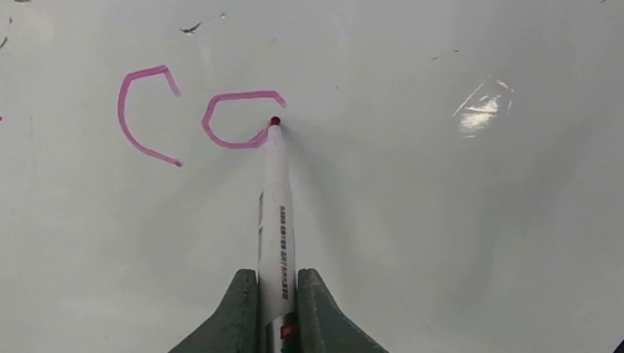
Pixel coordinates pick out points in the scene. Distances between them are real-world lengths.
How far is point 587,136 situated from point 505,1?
0.182ft

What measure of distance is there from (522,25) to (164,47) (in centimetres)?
11.1

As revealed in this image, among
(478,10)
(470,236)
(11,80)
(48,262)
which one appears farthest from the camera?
(48,262)

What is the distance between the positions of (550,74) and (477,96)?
0.073ft

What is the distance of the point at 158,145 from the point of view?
196 millimetres

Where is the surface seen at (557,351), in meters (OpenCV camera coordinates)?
(0.113, 0.081, 0.244)

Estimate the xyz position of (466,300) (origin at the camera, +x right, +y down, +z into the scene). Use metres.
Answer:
(0.066, 0.054, 0.229)

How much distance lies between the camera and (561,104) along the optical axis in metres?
0.18

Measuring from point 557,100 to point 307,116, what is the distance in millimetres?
81

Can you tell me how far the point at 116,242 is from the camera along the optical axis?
22.5 cm

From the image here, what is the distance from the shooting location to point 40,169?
20.6cm

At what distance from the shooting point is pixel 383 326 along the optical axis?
9.55 inches

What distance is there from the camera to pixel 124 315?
0.25 meters

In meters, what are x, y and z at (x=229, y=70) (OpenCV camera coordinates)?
(-0.028, -0.035, 0.179)

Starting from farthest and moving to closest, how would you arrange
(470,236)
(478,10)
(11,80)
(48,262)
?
(48,262), (470,236), (11,80), (478,10)

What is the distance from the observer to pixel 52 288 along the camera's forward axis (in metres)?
0.24

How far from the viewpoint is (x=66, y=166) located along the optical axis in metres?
0.20

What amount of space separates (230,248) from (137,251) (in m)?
0.04

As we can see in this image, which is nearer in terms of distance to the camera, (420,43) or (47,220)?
(420,43)

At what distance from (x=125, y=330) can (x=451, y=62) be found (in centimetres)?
19.6

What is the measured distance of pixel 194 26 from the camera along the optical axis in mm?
172

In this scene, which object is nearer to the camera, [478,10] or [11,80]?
[478,10]

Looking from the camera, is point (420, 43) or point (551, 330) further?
point (551, 330)
